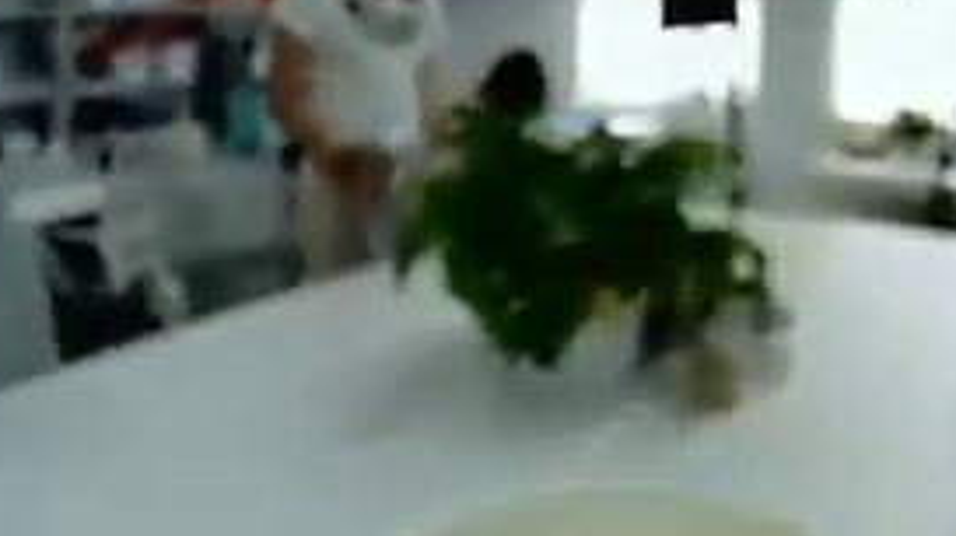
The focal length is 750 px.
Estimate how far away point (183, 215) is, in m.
2.450
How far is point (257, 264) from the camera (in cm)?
264.0
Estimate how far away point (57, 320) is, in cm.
225.3
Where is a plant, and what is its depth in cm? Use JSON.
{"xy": [558, 236], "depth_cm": 67.5}
